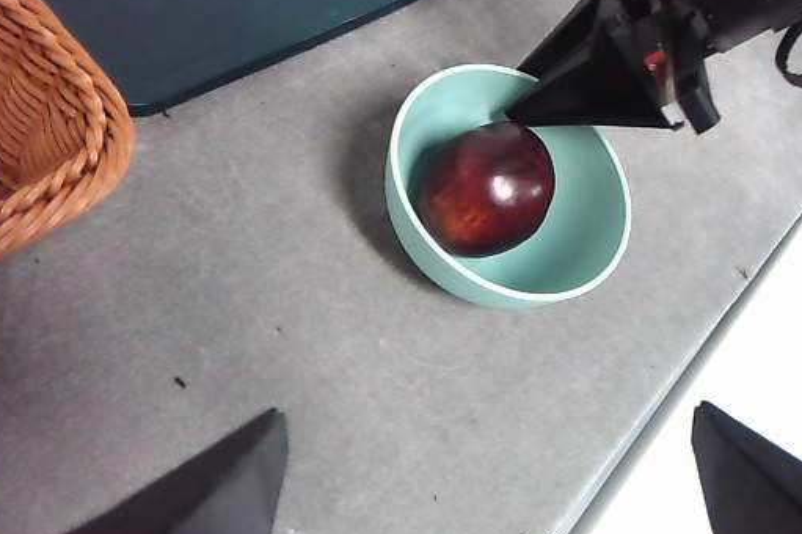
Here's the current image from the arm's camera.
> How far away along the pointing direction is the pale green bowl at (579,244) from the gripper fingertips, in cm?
22.2
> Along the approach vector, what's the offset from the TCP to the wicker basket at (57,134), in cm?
14.4
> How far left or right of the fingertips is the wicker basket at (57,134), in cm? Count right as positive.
-15.3
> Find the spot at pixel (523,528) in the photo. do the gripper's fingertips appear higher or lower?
higher
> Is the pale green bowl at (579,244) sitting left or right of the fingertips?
right
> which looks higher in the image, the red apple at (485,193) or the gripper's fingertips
the red apple at (485,193)
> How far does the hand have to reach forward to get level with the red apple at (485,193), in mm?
197
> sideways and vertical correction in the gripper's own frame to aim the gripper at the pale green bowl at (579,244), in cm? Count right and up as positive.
4.2, -4.6
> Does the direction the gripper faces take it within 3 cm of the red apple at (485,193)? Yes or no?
yes
